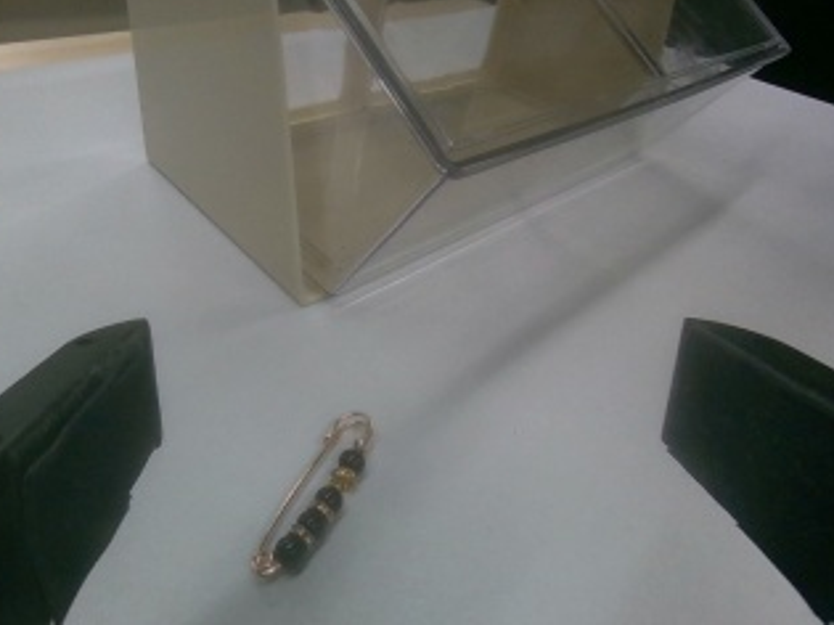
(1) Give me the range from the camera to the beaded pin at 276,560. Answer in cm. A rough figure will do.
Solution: 15 cm.
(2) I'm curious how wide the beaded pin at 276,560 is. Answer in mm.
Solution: 15 mm.
